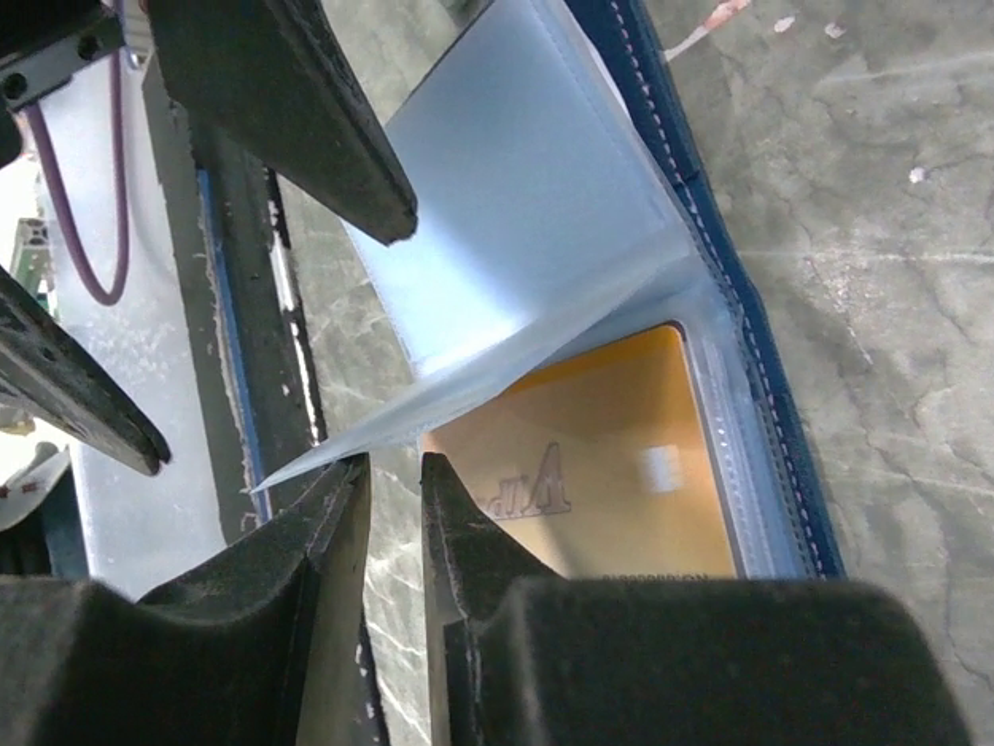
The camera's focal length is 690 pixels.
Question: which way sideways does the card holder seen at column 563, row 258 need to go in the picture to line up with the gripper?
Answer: Left.

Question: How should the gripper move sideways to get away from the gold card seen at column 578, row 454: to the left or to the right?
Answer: Left.

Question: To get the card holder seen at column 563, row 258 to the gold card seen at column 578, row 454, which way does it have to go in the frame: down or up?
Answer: Down.

